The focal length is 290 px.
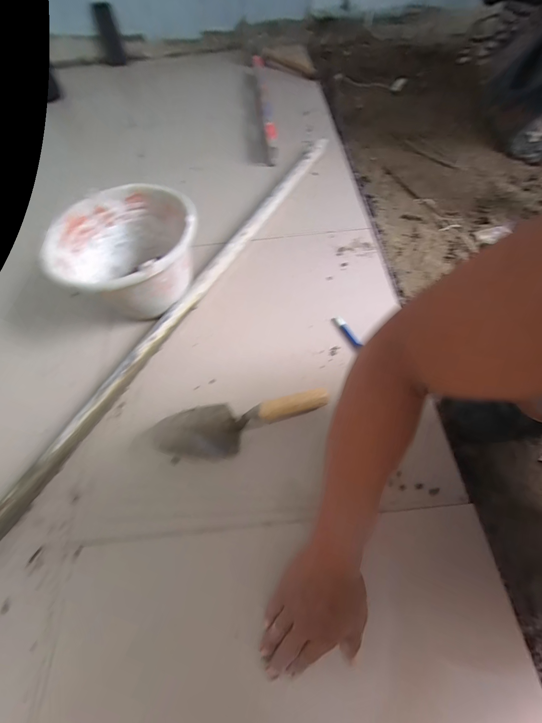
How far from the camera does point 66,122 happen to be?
1.022 m

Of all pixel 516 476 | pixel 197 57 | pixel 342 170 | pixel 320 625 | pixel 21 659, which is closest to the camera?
pixel 320 625

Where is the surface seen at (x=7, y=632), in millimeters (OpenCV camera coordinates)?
(-348, 358, 379)

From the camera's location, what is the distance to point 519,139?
0.846 m

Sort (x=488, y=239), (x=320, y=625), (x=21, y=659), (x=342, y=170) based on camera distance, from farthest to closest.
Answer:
1. (x=342, y=170)
2. (x=488, y=239)
3. (x=21, y=659)
4. (x=320, y=625)

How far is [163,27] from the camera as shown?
1.167 metres

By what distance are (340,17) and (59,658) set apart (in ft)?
6.108

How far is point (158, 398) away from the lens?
0.522 meters

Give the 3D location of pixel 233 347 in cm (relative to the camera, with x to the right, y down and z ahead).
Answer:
(-7.5, -2.7, 57.2)

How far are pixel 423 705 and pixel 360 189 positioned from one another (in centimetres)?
107.5

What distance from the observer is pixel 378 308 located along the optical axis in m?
0.571

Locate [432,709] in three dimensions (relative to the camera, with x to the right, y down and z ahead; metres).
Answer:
(0.252, 0.543, 0.448)

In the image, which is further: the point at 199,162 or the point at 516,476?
the point at 199,162

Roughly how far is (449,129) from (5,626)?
152.5 cm

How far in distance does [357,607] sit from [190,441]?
29.7cm

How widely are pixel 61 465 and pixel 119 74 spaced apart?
4.380 ft

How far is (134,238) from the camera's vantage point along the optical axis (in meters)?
0.606

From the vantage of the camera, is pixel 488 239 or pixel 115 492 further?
pixel 488 239

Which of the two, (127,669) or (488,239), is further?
(488,239)

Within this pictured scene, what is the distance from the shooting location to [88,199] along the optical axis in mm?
529

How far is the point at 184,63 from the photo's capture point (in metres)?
1.096

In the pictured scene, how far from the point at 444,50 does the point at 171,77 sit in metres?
1.089

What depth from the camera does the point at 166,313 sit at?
0.562 meters
